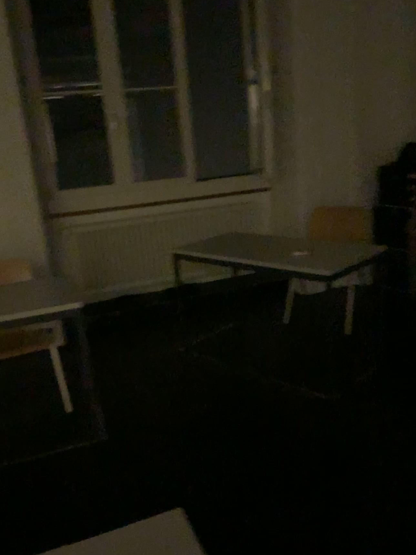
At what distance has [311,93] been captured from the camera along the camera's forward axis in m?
4.21

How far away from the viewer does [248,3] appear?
12.9 feet

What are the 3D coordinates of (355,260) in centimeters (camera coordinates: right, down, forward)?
(83, -10, 289)

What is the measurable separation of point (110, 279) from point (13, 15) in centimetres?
207

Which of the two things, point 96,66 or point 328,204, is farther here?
point 328,204

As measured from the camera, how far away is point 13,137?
3.51 metres

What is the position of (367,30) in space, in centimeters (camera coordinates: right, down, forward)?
(131, -203, 422)

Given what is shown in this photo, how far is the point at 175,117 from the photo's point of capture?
435 cm

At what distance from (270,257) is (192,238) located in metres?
1.58

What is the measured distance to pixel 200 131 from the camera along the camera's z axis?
4440mm

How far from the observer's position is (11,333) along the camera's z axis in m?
2.60

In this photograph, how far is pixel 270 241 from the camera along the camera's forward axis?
11.2 ft

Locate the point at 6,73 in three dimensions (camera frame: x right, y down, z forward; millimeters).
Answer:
(-1324, -1338, 3415)

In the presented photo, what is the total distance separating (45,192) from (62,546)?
333 cm

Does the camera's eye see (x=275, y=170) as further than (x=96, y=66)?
Yes

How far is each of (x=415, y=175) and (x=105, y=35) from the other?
2558 mm

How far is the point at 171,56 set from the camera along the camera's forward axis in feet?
13.8

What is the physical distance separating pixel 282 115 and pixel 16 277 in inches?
99.9

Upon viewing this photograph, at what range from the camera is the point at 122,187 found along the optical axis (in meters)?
4.33

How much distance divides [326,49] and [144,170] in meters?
1.77
